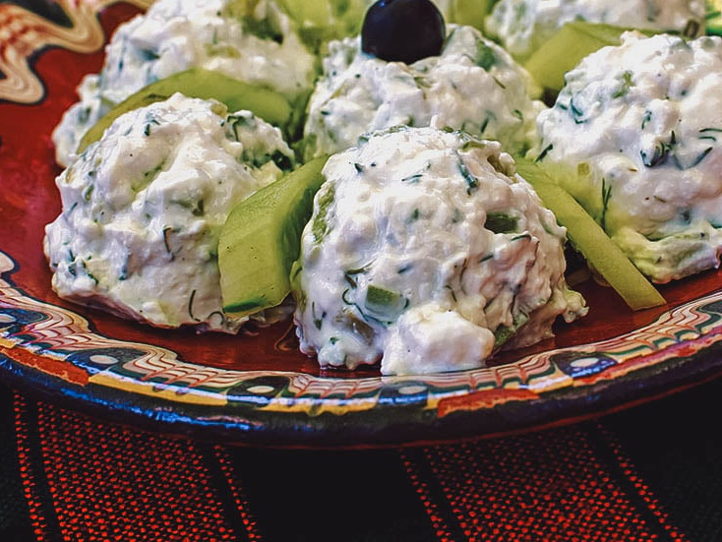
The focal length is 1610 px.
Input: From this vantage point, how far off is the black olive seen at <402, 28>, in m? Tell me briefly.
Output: It's 0.352 metres away.
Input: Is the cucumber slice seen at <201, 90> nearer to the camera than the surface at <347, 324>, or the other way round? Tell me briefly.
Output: The surface at <347, 324>, I think.
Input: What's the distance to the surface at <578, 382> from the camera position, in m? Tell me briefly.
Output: It's 0.272 metres away.
